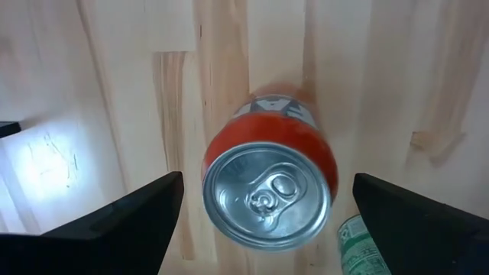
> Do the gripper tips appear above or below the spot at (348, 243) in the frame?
Above.
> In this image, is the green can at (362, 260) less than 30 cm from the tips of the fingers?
Yes.
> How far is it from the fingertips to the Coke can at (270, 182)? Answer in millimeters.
11 mm.
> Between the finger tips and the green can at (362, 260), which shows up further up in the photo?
The finger tips.
